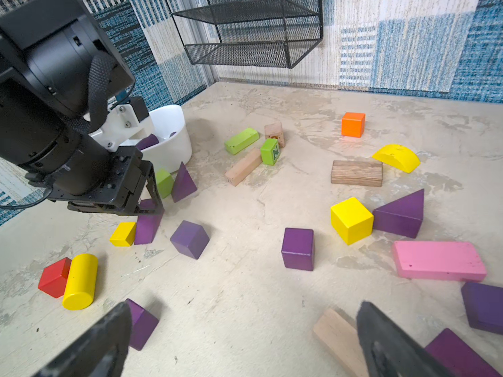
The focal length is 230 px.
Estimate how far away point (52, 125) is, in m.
0.191
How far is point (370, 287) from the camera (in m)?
0.214
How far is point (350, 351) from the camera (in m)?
0.174
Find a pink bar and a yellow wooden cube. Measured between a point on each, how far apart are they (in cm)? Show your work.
Pink bar: pixel (426, 260), depth ≈ 20.3 cm
Yellow wooden cube: pixel (352, 219), depth ≈ 23.3 cm
Difference in the image plane ≈ 6.1 cm
Depth difference = 23.3 - 20.3 = 3.0 cm
Straight-line distance = √(difference in the image plane² + depth difference²) = √(6.1² + 3.0²) = 6.8 cm
